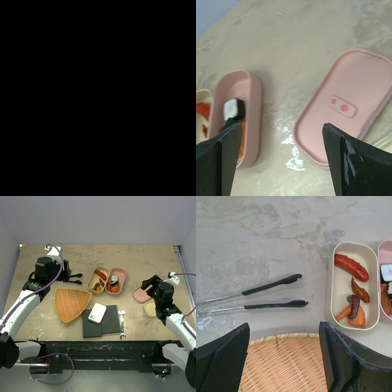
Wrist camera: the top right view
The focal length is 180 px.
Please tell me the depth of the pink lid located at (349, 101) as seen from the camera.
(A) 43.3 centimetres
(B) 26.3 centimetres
(B)
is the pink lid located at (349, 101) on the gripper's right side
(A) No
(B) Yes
(B)
